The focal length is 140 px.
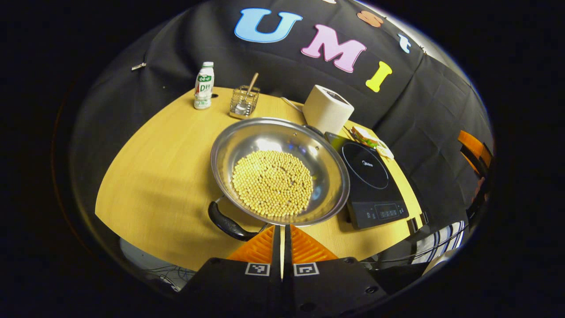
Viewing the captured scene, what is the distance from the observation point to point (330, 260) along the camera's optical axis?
2.60 inches

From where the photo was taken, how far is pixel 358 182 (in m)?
0.318

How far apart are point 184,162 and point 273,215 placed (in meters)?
0.227

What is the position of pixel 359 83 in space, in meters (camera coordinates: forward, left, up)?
(0.718, -0.534, 0.611)

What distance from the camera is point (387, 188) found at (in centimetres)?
34.6

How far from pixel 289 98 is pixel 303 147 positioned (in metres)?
0.600

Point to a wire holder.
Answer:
[244,102]

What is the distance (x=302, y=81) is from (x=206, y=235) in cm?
89.5

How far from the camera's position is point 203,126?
1.184ft

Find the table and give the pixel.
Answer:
(154, 168)

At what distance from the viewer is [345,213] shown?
296mm

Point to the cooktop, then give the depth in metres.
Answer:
[368, 176], 0.352 metres

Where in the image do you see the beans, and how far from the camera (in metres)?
(272, 183), 0.277 metres

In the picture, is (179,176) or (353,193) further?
(353,193)

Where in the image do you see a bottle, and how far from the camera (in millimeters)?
[204, 86], 354 millimeters

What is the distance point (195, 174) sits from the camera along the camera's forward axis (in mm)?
250

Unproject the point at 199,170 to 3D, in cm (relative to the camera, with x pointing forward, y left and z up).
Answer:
(26.0, 17.4, -2.1)

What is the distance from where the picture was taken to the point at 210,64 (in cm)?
31.0

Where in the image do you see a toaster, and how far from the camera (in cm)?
(326, 108), 43.8 cm

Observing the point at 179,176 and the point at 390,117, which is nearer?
the point at 179,176

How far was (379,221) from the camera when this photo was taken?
24.5 cm

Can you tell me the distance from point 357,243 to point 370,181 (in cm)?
19.4

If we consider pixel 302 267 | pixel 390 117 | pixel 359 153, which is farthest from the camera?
pixel 390 117
